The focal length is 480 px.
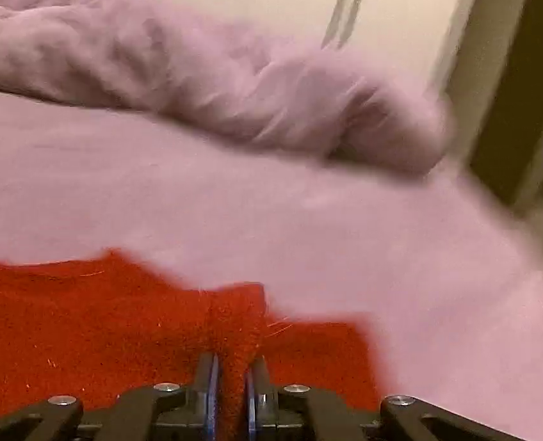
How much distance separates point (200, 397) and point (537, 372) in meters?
0.372

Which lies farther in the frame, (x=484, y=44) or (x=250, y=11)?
(x=484, y=44)

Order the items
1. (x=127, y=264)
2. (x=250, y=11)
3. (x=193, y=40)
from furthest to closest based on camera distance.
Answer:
(x=250, y=11) → (x=193, y=40) → (x=127, y=264)

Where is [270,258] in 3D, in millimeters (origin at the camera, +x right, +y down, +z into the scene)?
(-1, 33, 417)

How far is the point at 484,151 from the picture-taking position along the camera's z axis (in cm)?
344.9

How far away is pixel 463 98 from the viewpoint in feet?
11.757

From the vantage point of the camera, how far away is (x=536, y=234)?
2.035 meters

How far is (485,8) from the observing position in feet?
10.712

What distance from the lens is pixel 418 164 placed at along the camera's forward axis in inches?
31.41

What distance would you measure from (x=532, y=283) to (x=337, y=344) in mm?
417

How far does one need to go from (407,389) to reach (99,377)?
0.203m

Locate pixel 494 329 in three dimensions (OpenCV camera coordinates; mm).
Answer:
(210, 98, 403)

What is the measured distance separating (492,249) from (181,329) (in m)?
0.526

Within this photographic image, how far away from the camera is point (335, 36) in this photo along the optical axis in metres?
1.879

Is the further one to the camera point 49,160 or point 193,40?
point 193,40

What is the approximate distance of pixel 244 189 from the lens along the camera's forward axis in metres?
0.555

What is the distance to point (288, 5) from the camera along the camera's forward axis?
1829 mm

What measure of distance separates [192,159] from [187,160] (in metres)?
0.013

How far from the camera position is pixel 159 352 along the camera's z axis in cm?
20.9

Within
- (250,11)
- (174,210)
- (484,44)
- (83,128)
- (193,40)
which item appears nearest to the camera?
(174,210)

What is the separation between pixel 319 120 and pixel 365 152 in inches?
4.02

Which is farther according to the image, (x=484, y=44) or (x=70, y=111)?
(x=484, y=44)

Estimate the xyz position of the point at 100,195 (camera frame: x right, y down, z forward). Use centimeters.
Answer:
(-16.1, -2.5, 43.3)
